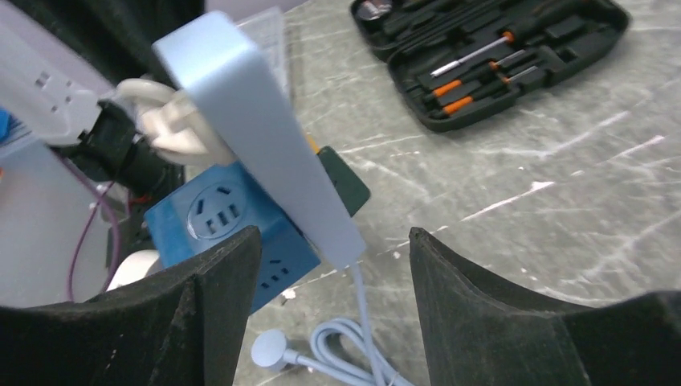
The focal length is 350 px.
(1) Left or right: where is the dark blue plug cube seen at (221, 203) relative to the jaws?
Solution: I'd say left.
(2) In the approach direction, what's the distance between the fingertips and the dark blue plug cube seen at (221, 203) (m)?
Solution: It's 0.02 m.
